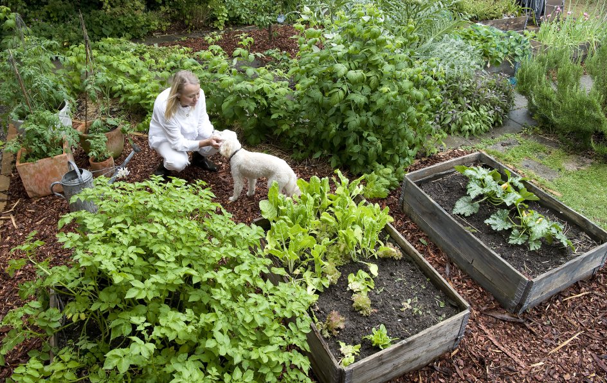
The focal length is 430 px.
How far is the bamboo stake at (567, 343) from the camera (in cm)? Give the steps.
Opposite edges: (548, 354), (583, 331)
Real size ≈ 33.0 cm
Size in the image = sqrt((583 - 548)^2 + (354 - 331)^2) = 42 px
Distance = focal length * real size / size in the image = 430 * 33.0 / 42 = 337.9 cm
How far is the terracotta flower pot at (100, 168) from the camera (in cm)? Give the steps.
Opposite edges: (90, 166), (115, 167)
Real size ≈ 26.4 cm
Size in the image = sqrt((115 - 90)^2 + (167 - 166)^2) = 25 px
Distance = focal length * real size / size in the image = 430 * 26.4 / 25 = 454.1 cm
